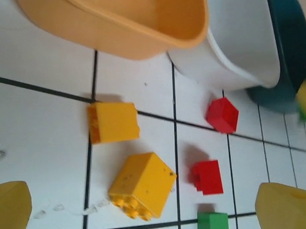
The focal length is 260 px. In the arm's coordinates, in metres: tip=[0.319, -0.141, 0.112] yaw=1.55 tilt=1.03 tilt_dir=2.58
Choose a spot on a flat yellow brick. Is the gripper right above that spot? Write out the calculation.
Flat yellow brick: pixel (114, 122)
Going straight down, the gripper lands at: (39, 195)
Error right in the image ≈ 0.045 m
Error up in the image ≈ 0.056 m
Image right, in the arm's axes = (cos(yaw), sin(yaw)) = (cos(1.55), sin(1.55)) = (0.021, 1.000)
Image up, in the arm's axes = (-sin(yaw), cos(yaw)) = (-1.000, 0.021)
Move = error right × image right + error up × image up = 0.045 × (0.021, 1.000) + 0.056 × (-1.000, 0.021) = (-0.055, 0.046) m
Target = tip + move = (0.319, -0.141) + (-0.055, 0.046) = (0.264, -0.095) m
Length of the move = √((-0.055)² + 0.046²) = 0.072 m
Lined up (within 0.02 m)? 0.072 ≥ 0.02, so no
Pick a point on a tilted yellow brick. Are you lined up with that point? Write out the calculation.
Tilted yellow brick: pixel (142, 186)
Going straight down, the gripper lands at: (39, 195)
Error right in the image ≈ 0.062 m
Error up in the image ≈ 0.007 m
Image right, in the arm's axes = (cos(yaw), sin(yaw)) = (cos(1.55), sin(1.55)) = (0.021, 1.000)
Image up, in the arm's axes = (-sin(yaw), cos(yaw)) = (-1.000, 0.021)
Move = error right × image right + error up × image up = 0.062 × (0.021, 1.000) + 0.007 × (-1.000, 0.021) = (-0.006, 0.062) m
Target = tip + move = (0.319, -0.141) + (-0.006, 0.062) = (0.313, -0.079) m
Length of the move = √((-0.006)² + 0.062²) = 0.062 m
Lined up (within 0.02 m)? 0.062 ≥ 0.02, so no
